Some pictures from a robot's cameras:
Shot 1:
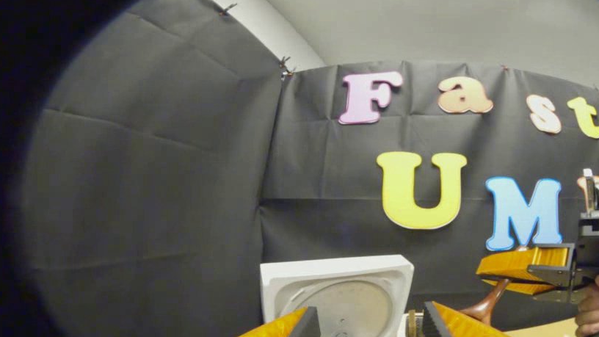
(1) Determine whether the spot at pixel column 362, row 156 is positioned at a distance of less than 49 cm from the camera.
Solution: No
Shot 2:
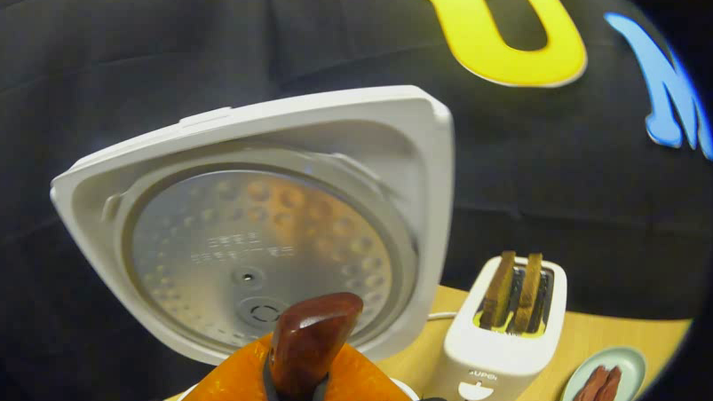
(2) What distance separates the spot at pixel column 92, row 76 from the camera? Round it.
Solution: Approx. 49 cm
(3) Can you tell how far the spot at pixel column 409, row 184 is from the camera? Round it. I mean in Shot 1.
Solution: Approx. 83 cm
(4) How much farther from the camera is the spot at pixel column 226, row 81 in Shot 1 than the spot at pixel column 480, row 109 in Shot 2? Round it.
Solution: 42 cm
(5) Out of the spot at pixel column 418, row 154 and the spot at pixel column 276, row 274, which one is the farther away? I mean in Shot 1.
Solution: The spot at pixel column 418, row 154
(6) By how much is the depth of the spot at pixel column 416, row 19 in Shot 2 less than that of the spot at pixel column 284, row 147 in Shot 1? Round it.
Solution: 64 cm
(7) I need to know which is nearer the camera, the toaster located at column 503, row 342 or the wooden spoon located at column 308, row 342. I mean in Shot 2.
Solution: The wooden spoon
